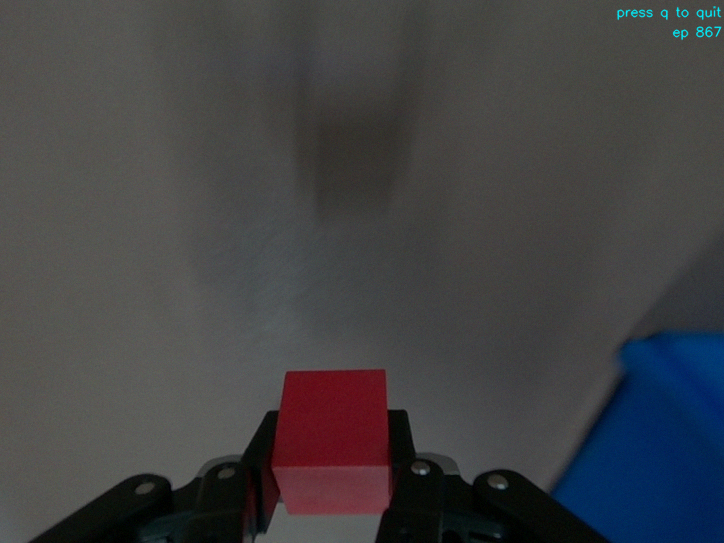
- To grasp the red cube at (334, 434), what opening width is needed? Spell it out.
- Four centimetres.
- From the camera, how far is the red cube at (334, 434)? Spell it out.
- Fourteen centimetres.
